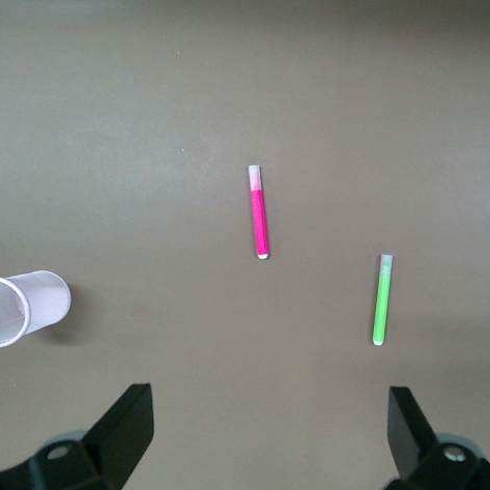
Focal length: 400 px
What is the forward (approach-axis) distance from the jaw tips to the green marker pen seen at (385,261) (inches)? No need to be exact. 16 inches in the pointing direction.
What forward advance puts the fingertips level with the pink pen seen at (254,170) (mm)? I'd say 419 millimetres.
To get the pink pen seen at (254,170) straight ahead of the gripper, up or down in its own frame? Move the gripper up.
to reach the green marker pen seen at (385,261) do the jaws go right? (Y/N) Y
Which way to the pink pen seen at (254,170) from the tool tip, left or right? Confirmed: left.
